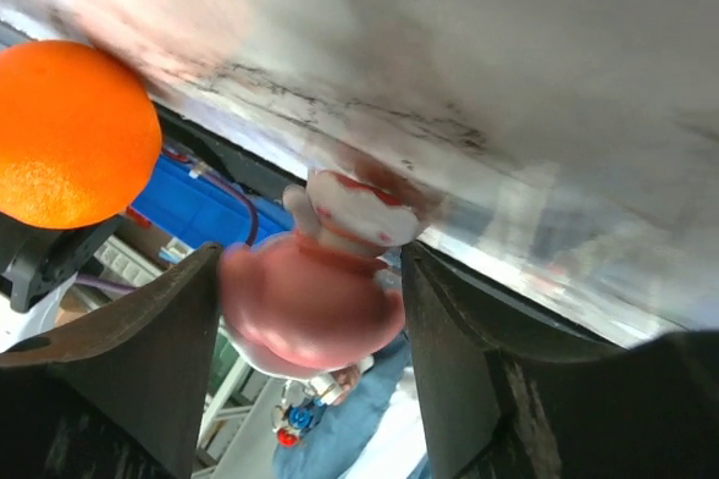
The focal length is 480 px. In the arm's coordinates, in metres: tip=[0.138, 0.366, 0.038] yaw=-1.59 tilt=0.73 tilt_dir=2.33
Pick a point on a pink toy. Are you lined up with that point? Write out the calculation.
Pink toy: pixel (308, 310)
Spot straight below the gripper: (357, 180)
Gap right in the image: about 0.009 m (measured parallel to the ground, though from here the point appears left of the landing spot)
Gap up in the image: about 0.031 m (measured parallel to the ground, though from here the point appears below the landing spot)
Image right, in the arm's axes = (cos(yaw), sin(yaw)) = (cos(-1.59), sin(-1.59)) = (-0.019, -1.000)
Image up, in the arm's axes = (-sin(yaw), cos(yaw)) = (1.000, -0.019)
Move = gap right * image right + gap up * image up = 0.009 * (-0.019, -1.000) + 0.031 * (1.000, -0.019) = (0.031, -0.010) m
Goal = tip + move = (0.138, 0.366) + (0.031, -0.010) = (0.169, 0.356) m
Length of the move = sqrt(0.031^2 + (-0.010)^2) = 0.033 m
Lined up (within 0.02 m)? 0.033 >= 0.02, so no
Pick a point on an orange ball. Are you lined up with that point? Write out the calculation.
Orange ball: pixel (55, 139)
Spot straight below the gripper: (357, 180)
Gap right in the image: about -0.100 m
Gap up in the image: about -0.013 m (measured parallel to the ground, though from here the point appears above the landing spot)
Image right, in the arm's axes = (cos(yaw), sin(yaw)) = (cos(-1.59), sin(-1.59)) = (-0.019, -1.000)
Image up, in the arm's axes = (-sin(yaw), cos(yaw)) = (1.000, -0.019)
Move = gap right * image right + gap up * image up = -0.100 * (-0.019, -1.000) + (-0.013) * (1.000, -0.019) = (-0.011, 0.100) m
Goal = tip + move = (0.138, 0.366) + (-0.011, 0.100) = (0.127, 0.466) m
Length of the move = sqrt((-0.011)^2 + 0.100^2) = 0.101 m
Lined up (within 0.02 m)? 0.101 >= 0.02, so no
